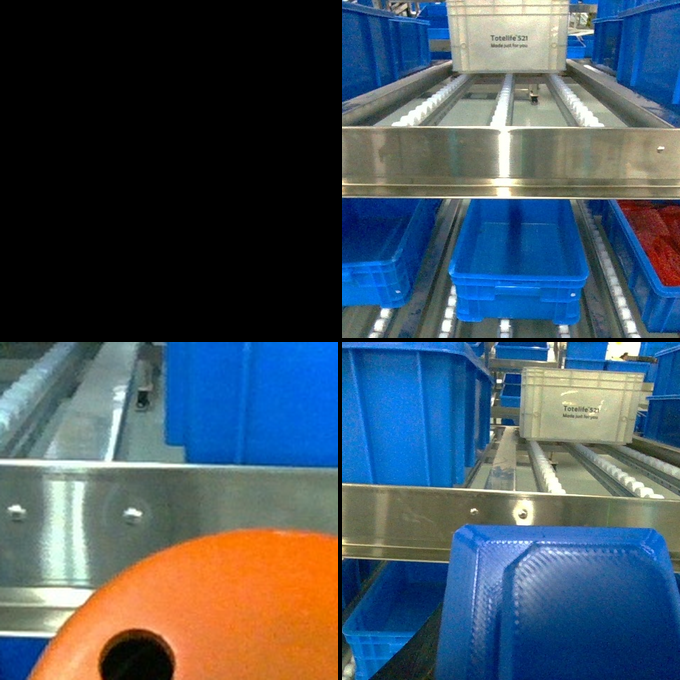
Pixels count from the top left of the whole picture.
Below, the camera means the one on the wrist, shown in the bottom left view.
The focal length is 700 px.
Prompt: Using depth, how far is the surface at 126,538 from the surface at 288,616 (inches)? Round it. Answer in JSON.
Response: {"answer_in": 10}

Prompt: Could you figure out which of the surface at 288,616 and the surface at 126,538 is farther away? Answer in JSON.
Response: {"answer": "surface at 126,538"}

Prompt: More than 7 inches between the camera and the surface at 215,375? Answer in JSON.
Response: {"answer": true}

Prompt: Tell me the distance from the viewpoint to the surface at 229,428. (in inches) Round it. Answer in JSON.
Response: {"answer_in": 13}

Prompt: Checking: how far is the surface at 162,536 from my camera right now (inches)? Round it. Answer in JSON.
Response: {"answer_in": 13}

Prompt: So how far away from us is the surface at 314,475 in this picture (inches)? Round it. Answer in JSON.
Response: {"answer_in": 13}

Prompt: Tell me the distance from the viewpoint to the surface at 330,502. (in inches) Round it. Answer in JSON.
Response: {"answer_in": 13}

